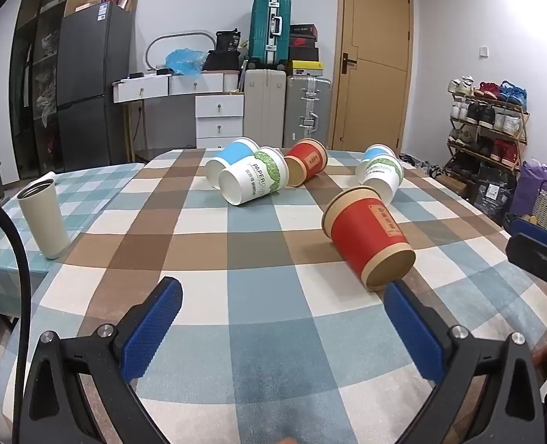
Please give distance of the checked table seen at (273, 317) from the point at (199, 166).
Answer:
Roughly 39.8 cm in a straight line.
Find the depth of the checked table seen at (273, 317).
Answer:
About 18.2 cm from the camera.
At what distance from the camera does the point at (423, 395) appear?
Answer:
11.0 cm or so.
